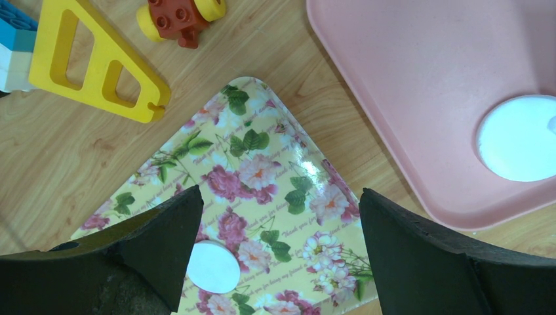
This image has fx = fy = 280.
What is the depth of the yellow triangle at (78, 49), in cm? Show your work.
Actual size ≈ 11.1 cm
Edge pixels: (36, 35), (157, 75)
Size in pixels = √((157 - 36)² + (75 - 35)²) = 127 px
Depth = focal length · actual size / size in pixels = 280 · 11.1 / 127 = 24.5 cm
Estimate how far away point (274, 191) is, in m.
0.245
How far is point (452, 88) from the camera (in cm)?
19.6
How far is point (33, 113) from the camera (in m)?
0.285
